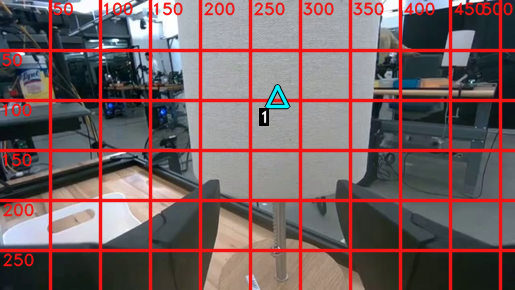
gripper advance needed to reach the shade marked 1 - 3.3 in
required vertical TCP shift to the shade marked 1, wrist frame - 1.0 in up
